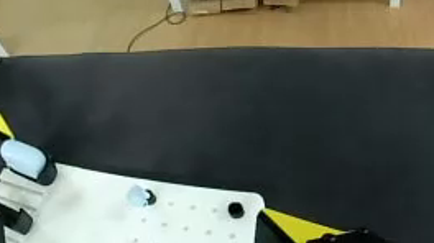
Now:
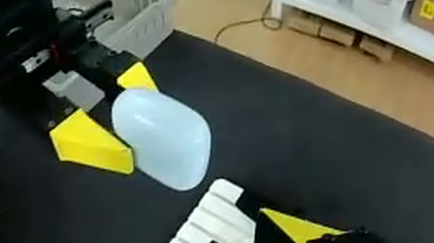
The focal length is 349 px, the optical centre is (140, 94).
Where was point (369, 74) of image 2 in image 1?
[282, 24]
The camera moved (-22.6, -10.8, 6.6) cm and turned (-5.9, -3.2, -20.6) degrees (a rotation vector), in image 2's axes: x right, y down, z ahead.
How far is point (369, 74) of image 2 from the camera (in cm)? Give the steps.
In image 1: (282, 24)
Lens distortion: too large to triangulate
Depth ≈ 134.1 cm
